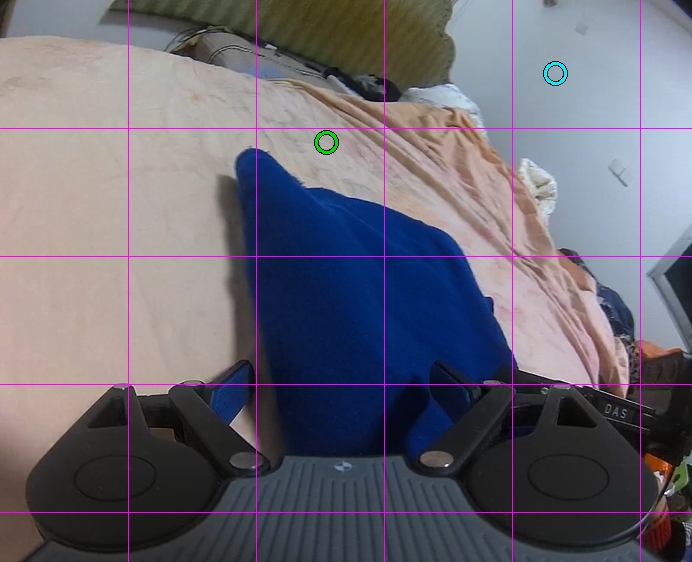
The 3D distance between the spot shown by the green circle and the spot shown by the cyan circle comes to 2081 millimetres.
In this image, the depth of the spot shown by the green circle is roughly 417 millimetres.
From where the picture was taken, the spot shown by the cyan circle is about 1406 millimetres away.
